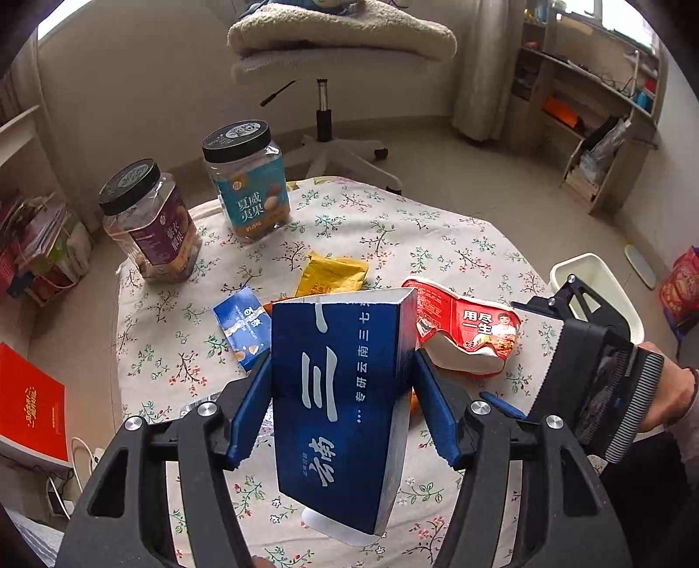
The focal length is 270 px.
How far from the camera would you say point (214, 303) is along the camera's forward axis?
1.042ft

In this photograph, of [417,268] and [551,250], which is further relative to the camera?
[551,250]

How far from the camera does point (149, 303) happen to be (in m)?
0.32

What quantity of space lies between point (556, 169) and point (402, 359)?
1938 mm

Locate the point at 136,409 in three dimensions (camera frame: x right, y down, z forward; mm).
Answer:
(-249, 144, 227)

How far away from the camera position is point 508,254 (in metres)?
0.37

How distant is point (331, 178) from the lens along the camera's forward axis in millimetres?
487

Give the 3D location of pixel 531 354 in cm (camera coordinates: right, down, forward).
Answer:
(23.6, 8.1, 27.2)

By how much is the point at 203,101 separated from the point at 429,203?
39.25 inches

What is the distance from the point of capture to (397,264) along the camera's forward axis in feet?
1.17

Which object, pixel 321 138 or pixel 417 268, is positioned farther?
pixel 321 138

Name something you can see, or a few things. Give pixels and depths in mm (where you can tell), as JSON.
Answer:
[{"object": "office chair", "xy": [331, 52]}, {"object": "dark blue carton", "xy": [341, 393], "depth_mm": 93}, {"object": "white bin", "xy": [596, 285]}, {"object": "red box", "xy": [31, 406]}, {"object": "floral table", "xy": [166, 315], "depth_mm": 305}]

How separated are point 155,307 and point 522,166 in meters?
1.67

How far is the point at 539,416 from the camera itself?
0.359 feet

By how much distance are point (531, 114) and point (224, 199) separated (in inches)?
67.24

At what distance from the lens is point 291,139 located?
112.1 cm

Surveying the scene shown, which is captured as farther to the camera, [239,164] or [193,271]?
[193,271]

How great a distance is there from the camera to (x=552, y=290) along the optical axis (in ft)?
1.09
